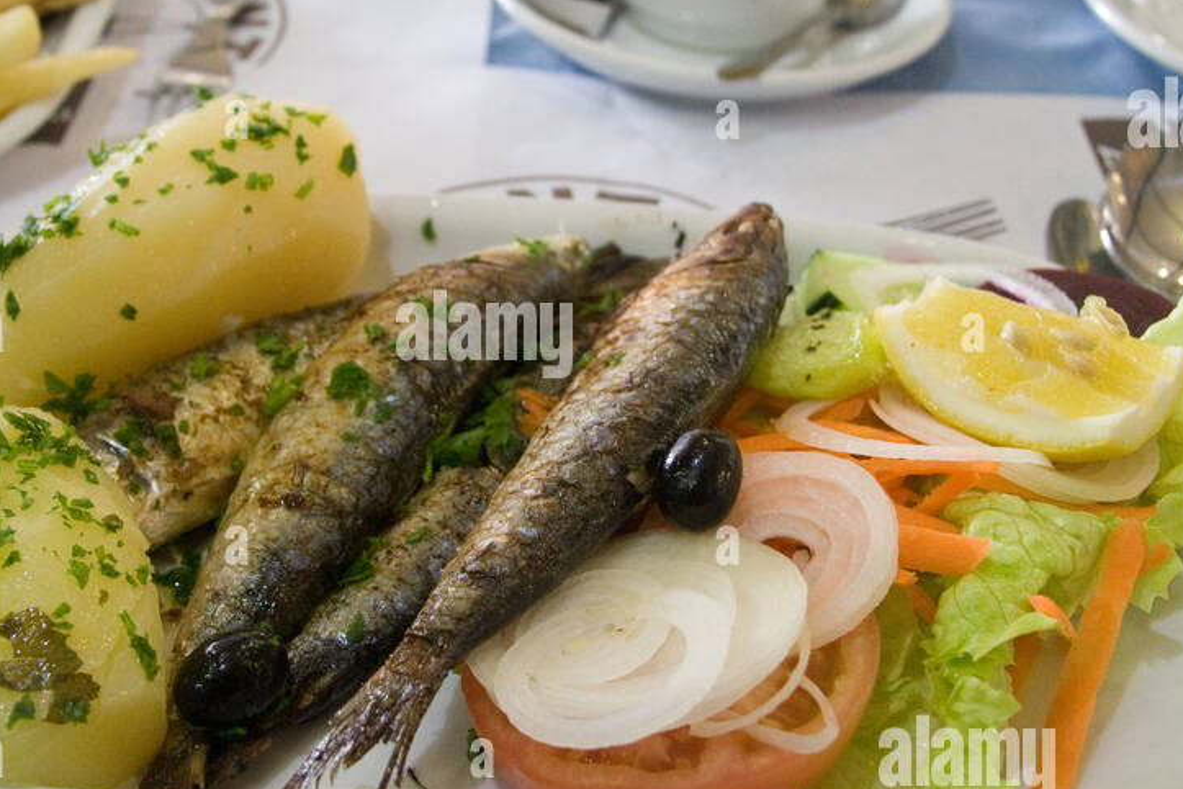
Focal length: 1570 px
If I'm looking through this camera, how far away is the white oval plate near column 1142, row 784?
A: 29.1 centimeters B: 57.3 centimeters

A

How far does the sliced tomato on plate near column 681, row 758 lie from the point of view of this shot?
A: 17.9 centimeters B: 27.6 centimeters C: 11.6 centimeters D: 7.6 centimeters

B

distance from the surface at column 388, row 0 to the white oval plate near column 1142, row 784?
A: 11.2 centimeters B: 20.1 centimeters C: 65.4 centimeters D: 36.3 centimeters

D

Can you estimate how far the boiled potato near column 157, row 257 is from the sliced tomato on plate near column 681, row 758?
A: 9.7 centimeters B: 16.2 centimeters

B

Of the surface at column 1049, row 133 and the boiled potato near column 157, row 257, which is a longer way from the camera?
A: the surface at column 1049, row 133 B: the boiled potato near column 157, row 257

A

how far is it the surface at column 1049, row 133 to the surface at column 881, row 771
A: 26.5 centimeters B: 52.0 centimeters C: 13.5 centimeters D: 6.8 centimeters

A

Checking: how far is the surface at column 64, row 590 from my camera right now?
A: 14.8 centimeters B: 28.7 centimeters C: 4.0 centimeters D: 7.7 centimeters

B

